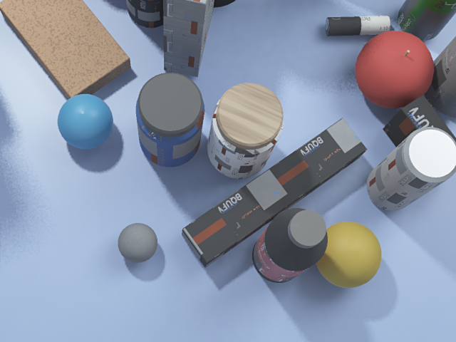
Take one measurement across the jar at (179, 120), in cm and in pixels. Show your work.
True span ~ 6.2 cm
Edge pixels: (137, 120), (203, 120)
Apparent span = 203 - 137 = 66 px
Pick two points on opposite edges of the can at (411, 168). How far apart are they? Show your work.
True span ~ 5.1 cm
Edge pixels: (397, 146), (427, 191)
Apparent span = sqrt((427 - 397)**2 + (191 - 146)**2) = 54 px
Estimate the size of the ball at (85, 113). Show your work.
True span ~ 5.5 cm
Edge pixels: (85, 94), (85, 148)
Apparent span = 148 - 94 = 54 px
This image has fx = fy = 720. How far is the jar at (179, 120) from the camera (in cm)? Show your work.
Depth = focal length * true span / apparent span = 720 * 6.2 / 66 = 67.6 cm
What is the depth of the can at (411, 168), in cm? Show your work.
Depth = focal length * true span / apparent span = 720 * 5.1 / 54 = 68.0 cm
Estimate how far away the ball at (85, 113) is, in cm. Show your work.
Depth = focal length * true span / apparent span = 720 * 5.5 / 54 = 73.3 cm
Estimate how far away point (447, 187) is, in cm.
79.1
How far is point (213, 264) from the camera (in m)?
0.748
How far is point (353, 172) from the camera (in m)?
0.787
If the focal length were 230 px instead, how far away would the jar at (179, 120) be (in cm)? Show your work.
Depth = focal length * true span / apparent span = 230 * 6.2 / 66 = 21.6 cm
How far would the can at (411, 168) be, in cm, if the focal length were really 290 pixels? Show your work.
Depth = focal length * true span / apparent span = 290 * 5.1 / 54 = 27.4 cm
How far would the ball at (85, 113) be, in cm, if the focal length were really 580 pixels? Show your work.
Depth = focal length * true span / apparent span = 580 * 5.5 / 54 = 59.1 cm
